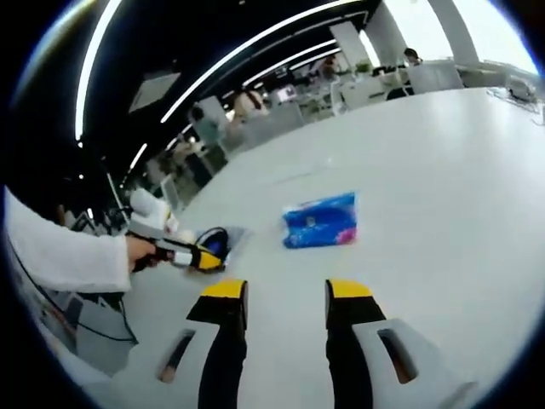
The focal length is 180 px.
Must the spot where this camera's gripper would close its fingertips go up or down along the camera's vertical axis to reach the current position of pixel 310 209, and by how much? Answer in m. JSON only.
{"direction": "up", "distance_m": 0.039}

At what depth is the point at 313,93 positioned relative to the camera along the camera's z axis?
3.050 m

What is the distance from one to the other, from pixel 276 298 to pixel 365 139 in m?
0.493

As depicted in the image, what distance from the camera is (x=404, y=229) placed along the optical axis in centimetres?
20.9

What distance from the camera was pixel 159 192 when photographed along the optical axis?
156.44 inches

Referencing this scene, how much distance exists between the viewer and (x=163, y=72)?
82.61 inches

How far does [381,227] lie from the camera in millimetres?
236

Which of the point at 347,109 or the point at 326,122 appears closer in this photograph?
the point at 326,122

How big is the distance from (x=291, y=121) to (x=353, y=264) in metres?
1.071

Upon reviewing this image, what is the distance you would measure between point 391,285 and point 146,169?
5.533 meters

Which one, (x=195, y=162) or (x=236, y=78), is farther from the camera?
(x=236, y=78)

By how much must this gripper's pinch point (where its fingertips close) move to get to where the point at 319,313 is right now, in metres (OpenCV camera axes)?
(0.033, 0.081, 0.052)

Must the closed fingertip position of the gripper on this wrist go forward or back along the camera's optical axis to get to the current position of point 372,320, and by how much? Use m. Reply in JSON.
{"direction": "back", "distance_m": 0.074}

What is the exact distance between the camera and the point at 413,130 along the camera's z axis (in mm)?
394

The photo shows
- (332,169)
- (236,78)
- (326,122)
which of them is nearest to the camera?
(332,169)

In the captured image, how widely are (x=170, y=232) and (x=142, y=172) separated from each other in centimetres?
503.8

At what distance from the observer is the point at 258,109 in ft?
8.158

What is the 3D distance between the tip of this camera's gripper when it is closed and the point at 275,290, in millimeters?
137

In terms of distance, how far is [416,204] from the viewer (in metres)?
0.227

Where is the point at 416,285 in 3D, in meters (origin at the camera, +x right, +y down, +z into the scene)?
(0.151, 0.097, 0.143)

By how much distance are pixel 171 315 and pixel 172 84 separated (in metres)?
4.018

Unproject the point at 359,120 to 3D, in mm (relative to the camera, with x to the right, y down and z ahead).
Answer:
(323, -329, 653)

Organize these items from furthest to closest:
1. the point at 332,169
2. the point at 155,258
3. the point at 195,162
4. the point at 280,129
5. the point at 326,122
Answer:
the point at 195,162 > the point at 280,129 > the point at 326,122 > the point at 332,169 > the point at 155,258

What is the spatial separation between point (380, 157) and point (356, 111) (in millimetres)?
572

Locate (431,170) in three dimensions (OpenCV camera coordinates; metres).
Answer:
(0.286, -0.055, 0.256)

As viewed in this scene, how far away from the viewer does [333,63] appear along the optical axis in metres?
3.939

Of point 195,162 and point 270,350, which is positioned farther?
point 195,162
